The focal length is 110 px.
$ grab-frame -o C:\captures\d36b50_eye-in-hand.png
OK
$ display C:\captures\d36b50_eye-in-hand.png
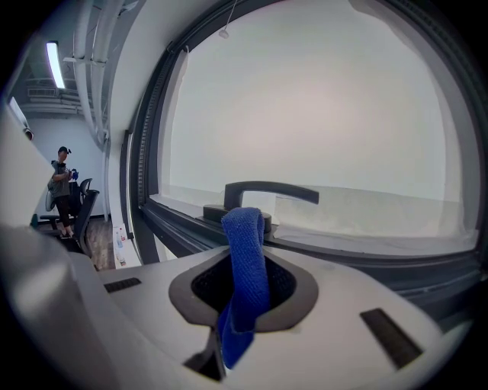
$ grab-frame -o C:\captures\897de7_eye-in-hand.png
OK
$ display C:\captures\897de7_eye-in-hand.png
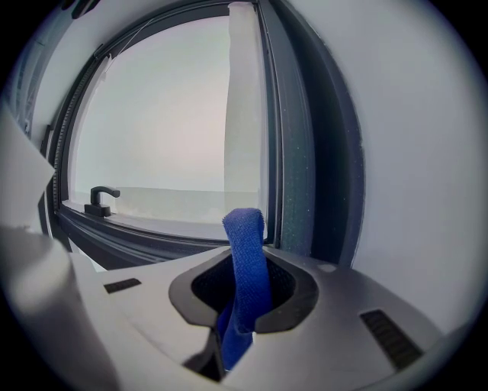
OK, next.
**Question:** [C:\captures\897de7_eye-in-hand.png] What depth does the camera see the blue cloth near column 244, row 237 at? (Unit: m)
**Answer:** 0.073

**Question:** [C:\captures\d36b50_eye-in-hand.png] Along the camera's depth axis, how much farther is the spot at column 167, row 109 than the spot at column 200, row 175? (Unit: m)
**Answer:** 0.108

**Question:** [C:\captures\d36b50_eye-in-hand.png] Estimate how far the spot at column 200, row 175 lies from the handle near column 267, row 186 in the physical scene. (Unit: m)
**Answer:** 0.178

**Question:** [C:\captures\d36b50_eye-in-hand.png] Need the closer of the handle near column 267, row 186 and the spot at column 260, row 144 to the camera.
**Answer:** handle near column 267, row 186

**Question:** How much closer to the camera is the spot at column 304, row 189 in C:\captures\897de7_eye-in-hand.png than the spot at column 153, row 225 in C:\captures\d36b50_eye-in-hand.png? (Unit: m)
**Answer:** 0.178

